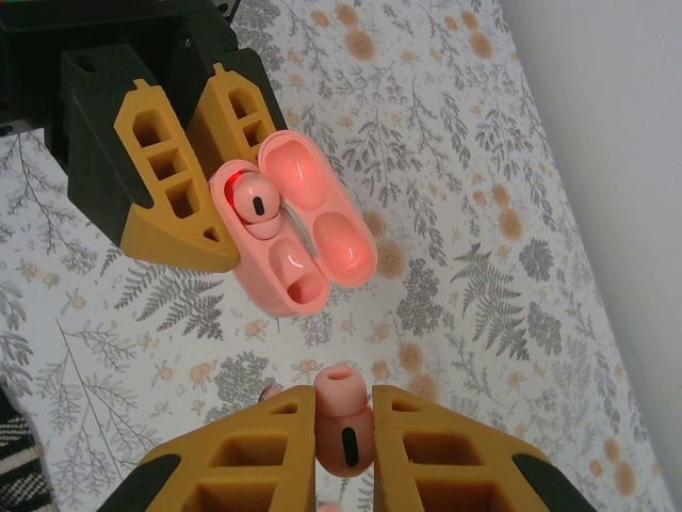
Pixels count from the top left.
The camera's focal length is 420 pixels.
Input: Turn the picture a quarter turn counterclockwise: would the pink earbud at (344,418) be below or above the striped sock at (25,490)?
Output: above
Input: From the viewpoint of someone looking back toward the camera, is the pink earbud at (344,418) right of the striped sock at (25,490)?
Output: no
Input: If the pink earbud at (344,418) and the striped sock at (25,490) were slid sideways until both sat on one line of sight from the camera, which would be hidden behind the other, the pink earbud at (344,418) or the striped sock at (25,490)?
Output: the striped sock
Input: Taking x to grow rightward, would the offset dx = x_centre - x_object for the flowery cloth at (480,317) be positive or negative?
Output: negative
